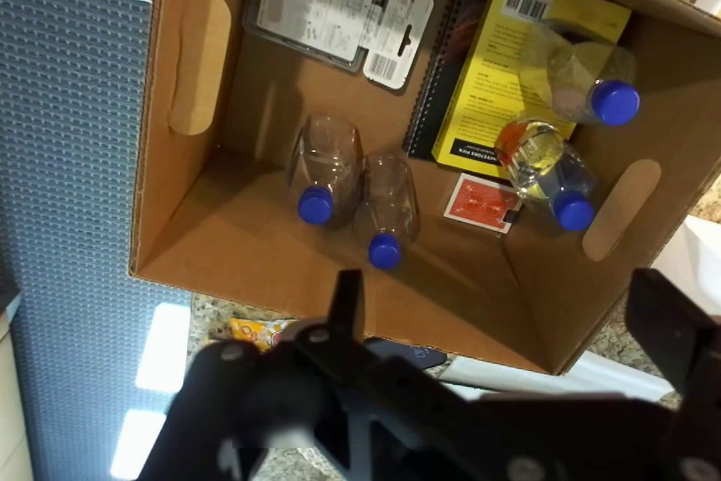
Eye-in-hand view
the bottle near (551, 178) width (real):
7 cm.
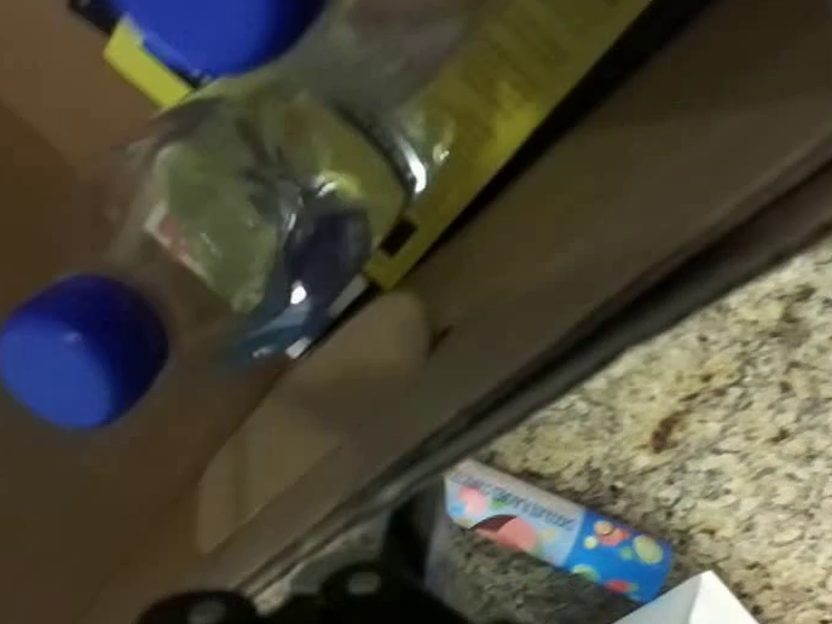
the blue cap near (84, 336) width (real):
3 cm.
